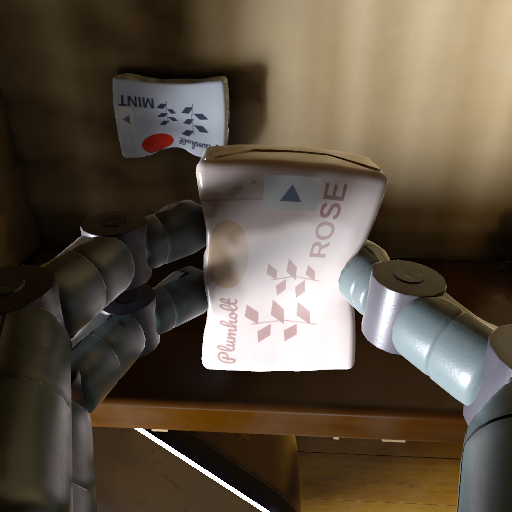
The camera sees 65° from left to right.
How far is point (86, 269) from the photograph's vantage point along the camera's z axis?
0.086 meters

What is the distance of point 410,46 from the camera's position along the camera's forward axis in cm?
25.6

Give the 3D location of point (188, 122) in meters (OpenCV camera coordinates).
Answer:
(-0.044, -0.087, 0.262)

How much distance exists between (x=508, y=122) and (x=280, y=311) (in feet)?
0.817

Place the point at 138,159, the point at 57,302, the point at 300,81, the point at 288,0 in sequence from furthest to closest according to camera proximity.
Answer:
the point at 138,159
the point at 300,81
the point at 288,0
the point at 57,302

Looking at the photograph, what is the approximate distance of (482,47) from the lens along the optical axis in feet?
0.837

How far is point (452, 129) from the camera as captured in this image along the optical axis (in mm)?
279

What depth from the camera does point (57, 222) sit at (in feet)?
1.064

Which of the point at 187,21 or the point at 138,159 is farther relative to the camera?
the point at 138,159

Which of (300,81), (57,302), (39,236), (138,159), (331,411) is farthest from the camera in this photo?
(39,236)

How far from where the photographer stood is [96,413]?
20.1 cm

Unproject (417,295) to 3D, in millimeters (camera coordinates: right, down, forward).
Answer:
(38, 9, 96)

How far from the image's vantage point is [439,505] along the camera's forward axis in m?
0.679

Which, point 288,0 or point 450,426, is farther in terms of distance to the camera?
point 288,0

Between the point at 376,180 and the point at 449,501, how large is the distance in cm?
76.9

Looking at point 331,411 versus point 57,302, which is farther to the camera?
point 331,411

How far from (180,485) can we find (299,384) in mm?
216

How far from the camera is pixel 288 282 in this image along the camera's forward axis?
0.393 feet

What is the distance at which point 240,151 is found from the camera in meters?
0.111

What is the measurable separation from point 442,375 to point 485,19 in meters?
0.255

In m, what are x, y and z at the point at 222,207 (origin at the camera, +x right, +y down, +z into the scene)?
(-0.009, -0.013, 0.108)

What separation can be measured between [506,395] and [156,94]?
24.5cm

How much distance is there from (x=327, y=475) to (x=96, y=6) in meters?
0.683
